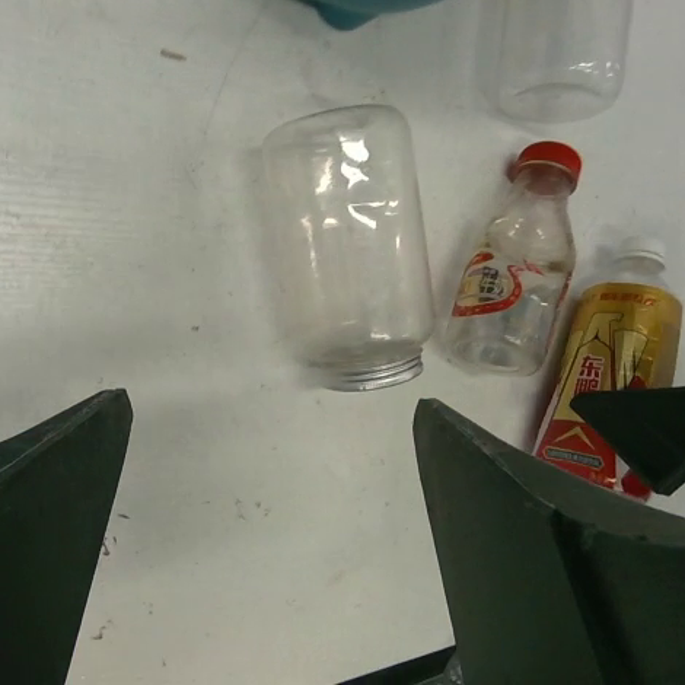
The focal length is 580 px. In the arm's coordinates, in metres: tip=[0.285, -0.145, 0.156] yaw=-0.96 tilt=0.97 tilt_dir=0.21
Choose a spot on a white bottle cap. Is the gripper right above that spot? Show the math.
White bottle cap: at (639, 247)
Where the gripper would land: (134, 371)
Error right in the image ≈ 0.373 m
Error up in the image ≈ 0.086 m
Image right, in the arm's axes = (cos(yaw), sin(yaw)) = (cos(-0.96), sin(-0.96)) = (0.574, -0.819)
Image up, in the arm's axes = (-sin(yaw), cos(yaw)) = (0.819, 0.574)
Move = error right × image right + error up × image up = 0.373 × (0.574, -0.819) + 0.086 × (0.819, 0.574) = (0.285, -0.256) m
Goal = tip + move = (0.285, -0.145) + (0.285, -0.256) = (0.570, -0.401) m
Distance to move = √(0.285² + (-0.256)²) = 0.383 m
Lined up (within 0.02 m)? 0.383 ≥ 0.02, so no
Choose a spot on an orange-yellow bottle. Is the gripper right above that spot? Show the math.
Orange-yellow bottle: at (623, 341)
Where the gripper would land: (134, 371)
Error right in the image ≈ 0.300 m
Error up in the image ≈ 0.015 m
Image right, in the arm's axes = (cos(yaw), sin(yaw)) = (cos(-0.96), sin(-0.96)) = (0.574, -0.819)
Image up, in the arm's axes = (-sin(yaw), cos(yaw)) = (0.819, 0.574)
Move = error right × image right + error up × image up = 0.300 × (0.574, -0.819) + 0.015 × (0.819, 0.574) = (0.184, -0.237) m
Goal = tip + move = (0.285, -0.145) + (0.184, -0.237) = (0.469, -0.382) m
Distance to move = √(0.184² + (-0.237)²) = 0.300 m
Lined up (within 0.02 m)? 0.300 ≥ 0.02, so no
